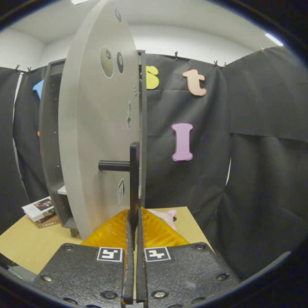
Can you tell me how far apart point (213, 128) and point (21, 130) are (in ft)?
5.14

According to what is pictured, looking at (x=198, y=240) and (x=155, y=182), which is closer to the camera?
(x=198, y=240)

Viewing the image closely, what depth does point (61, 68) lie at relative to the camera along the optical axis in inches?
14.15

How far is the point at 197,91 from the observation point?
93.2 centimetres

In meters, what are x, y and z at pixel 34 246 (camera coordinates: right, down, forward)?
(-0.572, 0.537, 0.342)

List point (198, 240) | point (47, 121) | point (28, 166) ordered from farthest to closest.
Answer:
1. point (28, 166)
2. point (198, 240)
3. point (47, 121)

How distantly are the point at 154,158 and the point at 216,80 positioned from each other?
0.92m

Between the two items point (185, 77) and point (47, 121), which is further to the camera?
point (185, 77)

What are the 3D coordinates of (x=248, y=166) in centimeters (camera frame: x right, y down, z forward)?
(70.5, 9.7, 85.7)

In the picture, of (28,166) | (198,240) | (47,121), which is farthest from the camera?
(28,166)

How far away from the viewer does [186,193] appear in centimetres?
108.3

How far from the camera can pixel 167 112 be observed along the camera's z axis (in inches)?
36.87

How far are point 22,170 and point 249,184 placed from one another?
1.86 m

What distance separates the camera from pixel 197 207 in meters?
1.13

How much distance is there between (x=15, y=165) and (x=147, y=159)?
1122 mm

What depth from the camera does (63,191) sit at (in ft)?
1.55

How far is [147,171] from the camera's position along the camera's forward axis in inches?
38.98

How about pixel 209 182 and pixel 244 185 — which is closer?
pixel 244 185

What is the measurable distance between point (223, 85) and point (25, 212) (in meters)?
1.78

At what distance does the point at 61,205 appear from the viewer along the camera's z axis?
48.0 centimetres

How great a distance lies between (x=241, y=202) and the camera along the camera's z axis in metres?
0.87

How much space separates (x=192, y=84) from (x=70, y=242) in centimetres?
139.9

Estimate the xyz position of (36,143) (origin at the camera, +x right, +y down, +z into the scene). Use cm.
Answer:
(-92.1, -11.5, 82.6)
